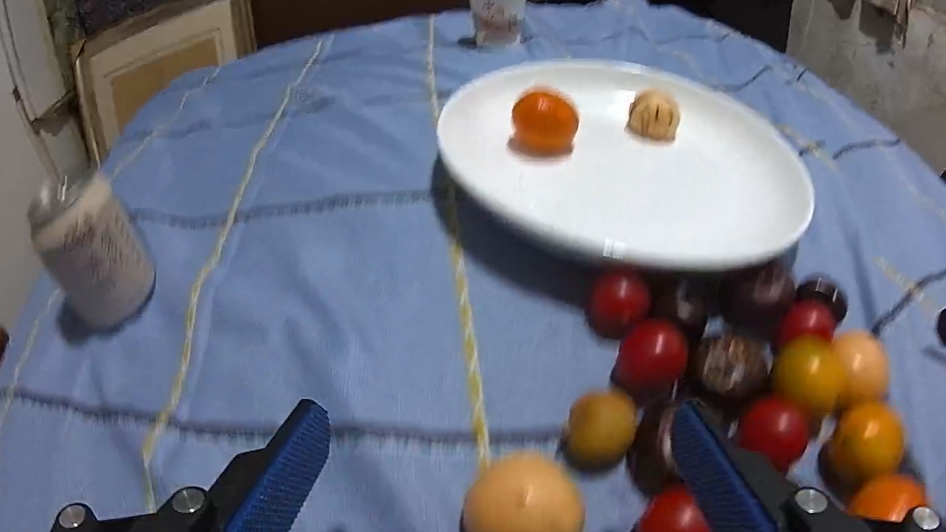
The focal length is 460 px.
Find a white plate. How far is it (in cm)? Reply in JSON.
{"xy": [701, 223], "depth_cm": 26.3}
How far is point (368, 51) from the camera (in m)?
0.51
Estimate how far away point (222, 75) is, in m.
0.50
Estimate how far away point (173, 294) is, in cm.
23.0
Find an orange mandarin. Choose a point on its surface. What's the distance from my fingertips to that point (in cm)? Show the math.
Where the fingertips would meet: at (498, 402), depth ~ 13.1 cm
Orange mandarin: at (544, 122), depth ~ 28.6 cm
Forward = object depth - fingertip depth = 28.6 - 13.1 = 15.5 cm
Right of the fingertips ~ 3.0 cm
Down from the fingertips ~ -13.8 cm
Straight-line distance = sqrt(forward**2 + right**2 + down**2) = sqrt(15.5**2 + 3.0**2 + (-13.8)**2) = 21.0 cm
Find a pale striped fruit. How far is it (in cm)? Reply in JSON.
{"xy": [654, 115], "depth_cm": 31.5}
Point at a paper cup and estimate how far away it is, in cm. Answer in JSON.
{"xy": [499, 11], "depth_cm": 45.6}
